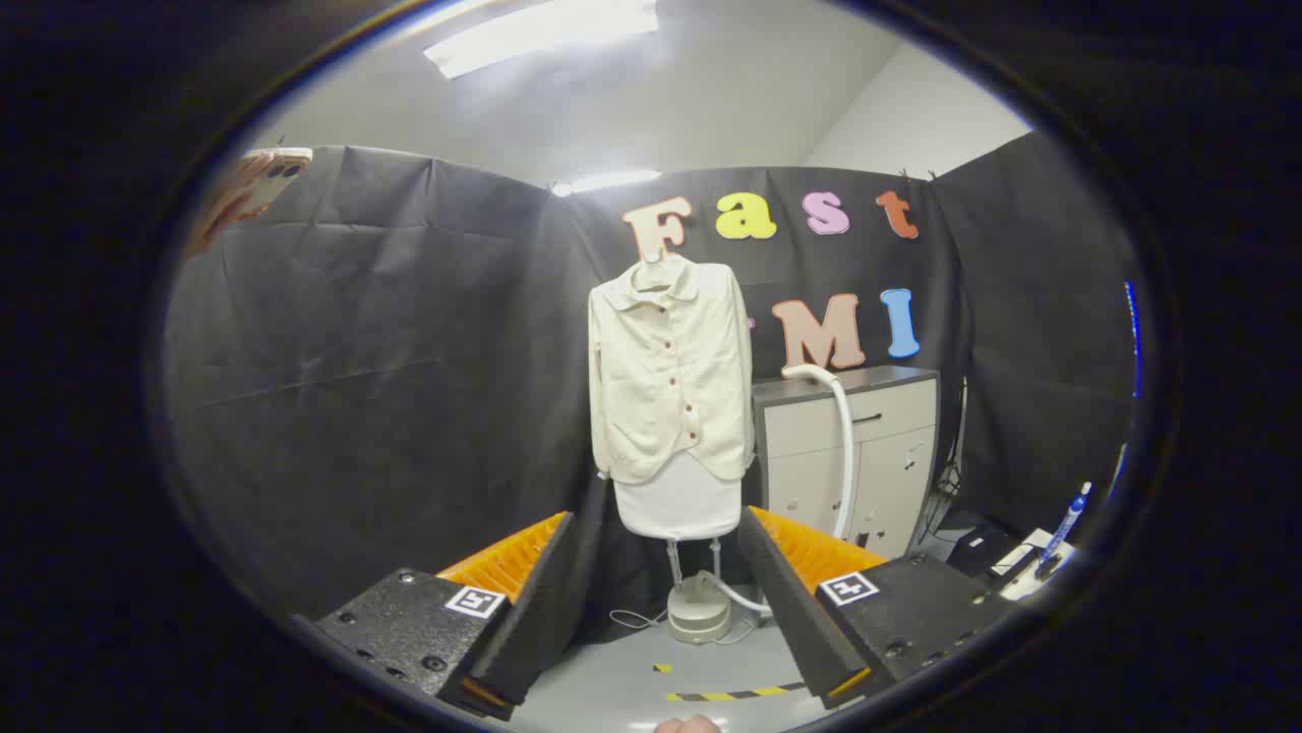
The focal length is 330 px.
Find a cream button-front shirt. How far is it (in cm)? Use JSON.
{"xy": [669, 372], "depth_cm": 81.4}
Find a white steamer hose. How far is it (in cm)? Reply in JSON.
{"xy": [848, 443], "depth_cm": 67.7}
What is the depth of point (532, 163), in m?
1.093
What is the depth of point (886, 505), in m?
0.724
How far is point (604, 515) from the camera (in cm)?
98.6
